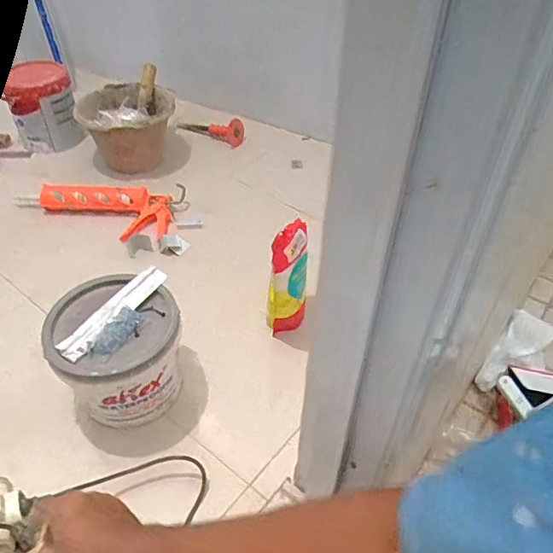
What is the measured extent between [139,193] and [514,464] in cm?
108.4

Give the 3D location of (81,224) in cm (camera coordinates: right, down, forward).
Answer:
(-45.1, -11.9, 115.3)

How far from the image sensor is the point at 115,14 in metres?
1.49

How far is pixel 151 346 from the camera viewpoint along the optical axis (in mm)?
734

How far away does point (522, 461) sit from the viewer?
0.25m

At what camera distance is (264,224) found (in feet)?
4.12

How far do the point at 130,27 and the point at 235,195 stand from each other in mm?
669

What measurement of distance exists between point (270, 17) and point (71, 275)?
2.244 feet

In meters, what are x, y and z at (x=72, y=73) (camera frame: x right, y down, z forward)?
(-0.675, -0.672, 1.654)

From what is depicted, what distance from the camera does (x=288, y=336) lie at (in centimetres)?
94.9

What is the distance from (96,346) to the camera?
718mm

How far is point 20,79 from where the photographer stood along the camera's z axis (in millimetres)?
1354

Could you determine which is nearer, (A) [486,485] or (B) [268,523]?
(A) [486,485]

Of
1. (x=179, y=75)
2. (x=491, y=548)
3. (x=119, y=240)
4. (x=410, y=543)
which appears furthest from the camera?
(x=179, y=75)

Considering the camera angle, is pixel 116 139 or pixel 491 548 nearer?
pixel 491 548

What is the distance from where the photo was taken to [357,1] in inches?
10.26

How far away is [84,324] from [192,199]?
55.9 cm

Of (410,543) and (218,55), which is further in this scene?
(218,55)

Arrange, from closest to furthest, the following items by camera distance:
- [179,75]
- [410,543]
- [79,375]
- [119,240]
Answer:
1. [410,543]
2. [79,375]
3. [119,240]
4. [179,75]

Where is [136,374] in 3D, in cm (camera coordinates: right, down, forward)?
(-20.0, 14.0, 71.3)

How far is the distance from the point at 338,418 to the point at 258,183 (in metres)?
0.80

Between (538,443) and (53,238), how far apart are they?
1.10 metres

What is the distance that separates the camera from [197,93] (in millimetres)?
1612
